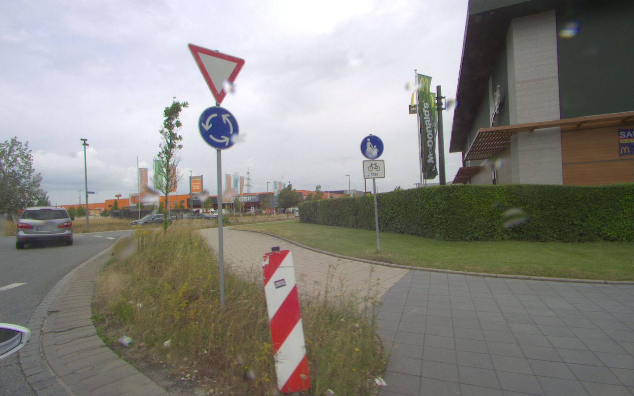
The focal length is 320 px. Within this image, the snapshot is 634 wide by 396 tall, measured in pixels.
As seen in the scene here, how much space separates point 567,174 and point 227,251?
13891 millimetres

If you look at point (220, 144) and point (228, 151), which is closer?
point (220, 144)

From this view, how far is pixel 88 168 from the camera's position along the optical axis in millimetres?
26048

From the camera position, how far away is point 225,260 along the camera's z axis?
8630 millimetres

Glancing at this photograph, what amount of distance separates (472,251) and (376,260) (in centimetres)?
257

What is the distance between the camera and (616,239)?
8273 mm

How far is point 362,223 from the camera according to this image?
1561 centimetres

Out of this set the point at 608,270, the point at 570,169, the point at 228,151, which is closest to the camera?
the point at 228,151

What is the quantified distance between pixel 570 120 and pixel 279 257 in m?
12.4

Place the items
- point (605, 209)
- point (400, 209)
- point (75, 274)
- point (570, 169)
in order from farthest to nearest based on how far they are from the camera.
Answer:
point (570, 169) > point (400, 209) > point (605, 209) > point (75, 274)

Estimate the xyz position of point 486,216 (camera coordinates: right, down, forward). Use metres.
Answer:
(5.00, 0.36, 9.55)

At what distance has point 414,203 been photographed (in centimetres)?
1154

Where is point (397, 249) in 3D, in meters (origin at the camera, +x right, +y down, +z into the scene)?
(2.20, 1.21, 8.92)

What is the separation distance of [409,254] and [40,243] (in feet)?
52.2

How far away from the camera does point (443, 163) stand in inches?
2116

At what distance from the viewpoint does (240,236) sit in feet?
48.1

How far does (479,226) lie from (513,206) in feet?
3.49

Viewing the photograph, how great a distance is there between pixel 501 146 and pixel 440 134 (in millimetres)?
38970

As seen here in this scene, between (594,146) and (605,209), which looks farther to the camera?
(594,146)

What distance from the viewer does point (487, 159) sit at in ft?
74.5

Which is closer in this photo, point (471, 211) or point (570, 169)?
point (471, 211)

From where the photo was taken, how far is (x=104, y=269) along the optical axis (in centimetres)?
742

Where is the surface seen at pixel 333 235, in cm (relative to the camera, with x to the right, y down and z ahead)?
(64, 124, 1337)
